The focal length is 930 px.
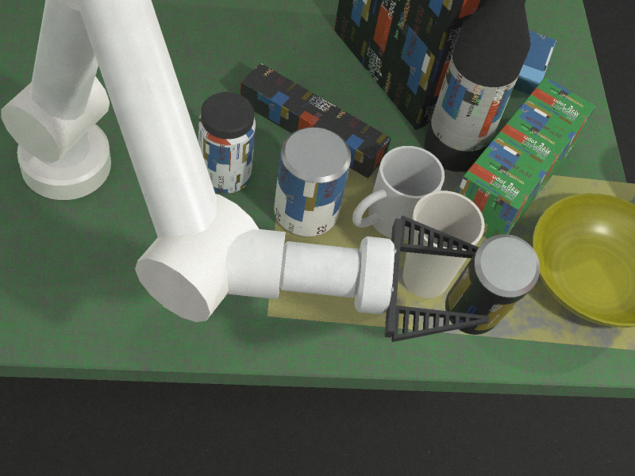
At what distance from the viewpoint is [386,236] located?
41.70 inches

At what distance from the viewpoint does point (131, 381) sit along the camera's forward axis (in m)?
1.892

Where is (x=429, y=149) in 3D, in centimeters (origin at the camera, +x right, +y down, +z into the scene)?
(13.5, -10.7, 112.6)

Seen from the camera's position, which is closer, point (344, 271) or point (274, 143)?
point (344, 271)

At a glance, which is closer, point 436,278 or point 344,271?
point 344,271

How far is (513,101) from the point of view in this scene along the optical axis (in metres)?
1.198

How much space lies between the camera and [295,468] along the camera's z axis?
1830mm

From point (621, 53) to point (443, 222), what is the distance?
5.924 ft

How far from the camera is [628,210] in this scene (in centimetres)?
107.3

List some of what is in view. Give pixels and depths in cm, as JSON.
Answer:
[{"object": "mug", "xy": [405, 178], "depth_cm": 107.5}, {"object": "bowl", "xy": [590, 257], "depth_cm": 107.1}, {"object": "box", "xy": [313, 111], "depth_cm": 110.2}, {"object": "can", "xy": [494, 281], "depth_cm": 73.7}]

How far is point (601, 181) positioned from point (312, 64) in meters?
0.389

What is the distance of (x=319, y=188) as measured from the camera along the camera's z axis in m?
0.968

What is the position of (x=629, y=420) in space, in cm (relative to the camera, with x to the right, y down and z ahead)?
(65.7, 38.6, 196.6)

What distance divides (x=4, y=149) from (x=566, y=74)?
71.8 centimetres

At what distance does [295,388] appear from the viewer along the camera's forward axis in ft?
6.311

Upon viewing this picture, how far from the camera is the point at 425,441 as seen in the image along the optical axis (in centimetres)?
189.1

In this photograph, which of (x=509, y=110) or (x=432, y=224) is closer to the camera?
(x=432, y=224)

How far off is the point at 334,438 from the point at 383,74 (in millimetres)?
934
